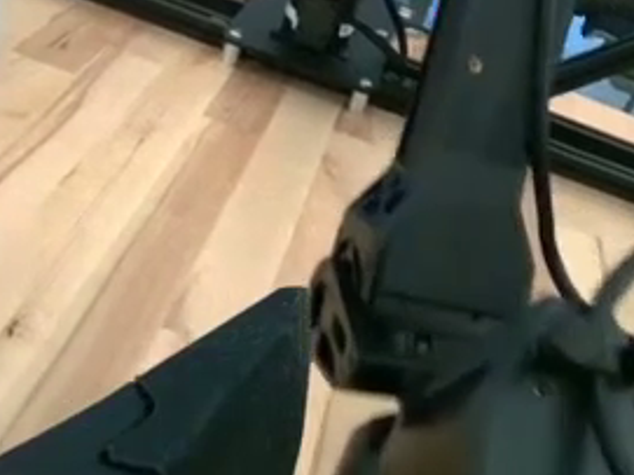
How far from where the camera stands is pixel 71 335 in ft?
1.210

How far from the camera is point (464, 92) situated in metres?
0.251

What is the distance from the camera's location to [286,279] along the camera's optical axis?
0.436 m

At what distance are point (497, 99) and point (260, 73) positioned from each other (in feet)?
1.238

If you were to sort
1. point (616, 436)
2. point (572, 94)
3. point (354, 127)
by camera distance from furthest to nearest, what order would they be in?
1. point (572, 94)
2. point (354, 127)
3. point (616, 436)

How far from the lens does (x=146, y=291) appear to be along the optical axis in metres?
0.402

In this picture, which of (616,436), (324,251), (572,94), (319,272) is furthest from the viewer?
(572,94)

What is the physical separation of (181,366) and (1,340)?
0.305 m

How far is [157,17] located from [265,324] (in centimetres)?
56.7

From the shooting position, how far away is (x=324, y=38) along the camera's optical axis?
598mm

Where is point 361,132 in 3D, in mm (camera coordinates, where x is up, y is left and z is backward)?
(81, -35, -581)

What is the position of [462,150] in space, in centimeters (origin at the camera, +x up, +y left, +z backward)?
(3.0, -5.0, -25.5)

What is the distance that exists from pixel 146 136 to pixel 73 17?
0.503 feet

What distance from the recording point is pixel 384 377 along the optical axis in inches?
9.68

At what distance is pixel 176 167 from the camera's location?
0.487m

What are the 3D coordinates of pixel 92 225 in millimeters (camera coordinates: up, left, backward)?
(7, 119, -427)

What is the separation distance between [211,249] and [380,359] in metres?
0.211

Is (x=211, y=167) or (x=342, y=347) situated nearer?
(x=342, y=347)

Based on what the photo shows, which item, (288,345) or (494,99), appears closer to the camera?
(288,345)

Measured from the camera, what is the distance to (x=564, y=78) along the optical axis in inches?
22.52

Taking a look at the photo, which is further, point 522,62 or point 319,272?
point 319,272

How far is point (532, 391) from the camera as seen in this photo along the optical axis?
0.632 ft

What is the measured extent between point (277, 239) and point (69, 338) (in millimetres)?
135
